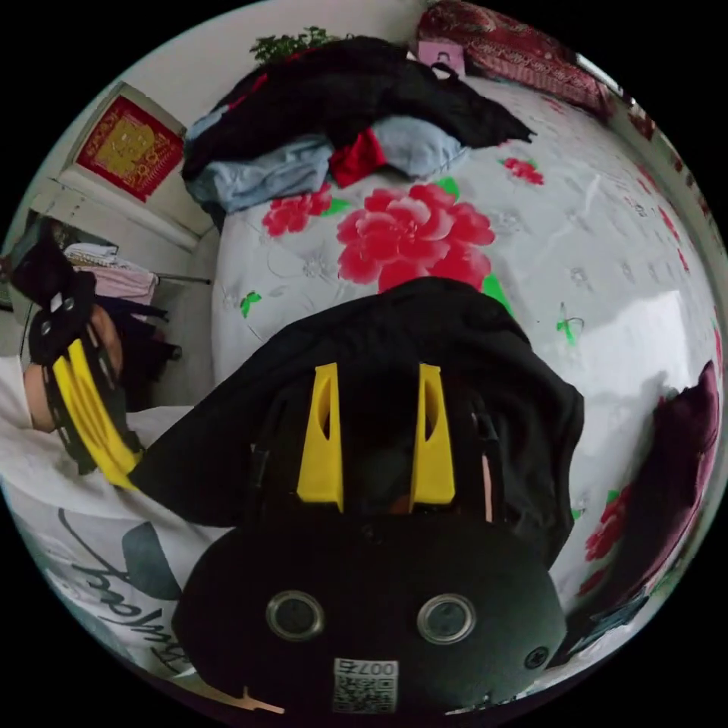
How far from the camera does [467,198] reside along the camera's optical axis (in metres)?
0.265

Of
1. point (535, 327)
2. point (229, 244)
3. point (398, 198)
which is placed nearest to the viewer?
point (535, 327)

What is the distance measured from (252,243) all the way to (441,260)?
36.0 cm

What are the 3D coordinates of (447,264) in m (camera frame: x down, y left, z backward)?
(-0.149, -0.119, -0.262)

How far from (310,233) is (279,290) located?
11.9 cm

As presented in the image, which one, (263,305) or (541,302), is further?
(263,305)

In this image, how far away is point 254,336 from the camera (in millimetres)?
318

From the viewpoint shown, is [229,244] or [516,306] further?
[229,244]

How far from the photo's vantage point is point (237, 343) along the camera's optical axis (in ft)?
1.068

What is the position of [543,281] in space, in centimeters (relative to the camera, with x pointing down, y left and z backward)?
(-13.1, -26.5, -22.8)

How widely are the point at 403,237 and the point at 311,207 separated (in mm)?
202

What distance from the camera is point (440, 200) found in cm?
27.5

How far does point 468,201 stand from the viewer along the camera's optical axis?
26.5 centimetres

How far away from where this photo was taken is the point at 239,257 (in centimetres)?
35.6

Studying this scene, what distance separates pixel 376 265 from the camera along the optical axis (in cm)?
28.5

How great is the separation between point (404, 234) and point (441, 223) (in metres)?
0.064

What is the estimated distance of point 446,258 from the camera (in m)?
0.263

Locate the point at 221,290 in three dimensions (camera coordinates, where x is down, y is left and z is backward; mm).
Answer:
(-164, 282, -357)

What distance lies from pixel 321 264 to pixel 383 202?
6.20 inches

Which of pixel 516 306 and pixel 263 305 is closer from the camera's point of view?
pixel 516 306

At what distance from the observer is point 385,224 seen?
0.290m

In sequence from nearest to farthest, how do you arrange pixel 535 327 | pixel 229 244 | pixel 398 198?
pixel 535 327 → pixel 398 198 → pixel 229 244

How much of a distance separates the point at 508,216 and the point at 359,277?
27.8cm
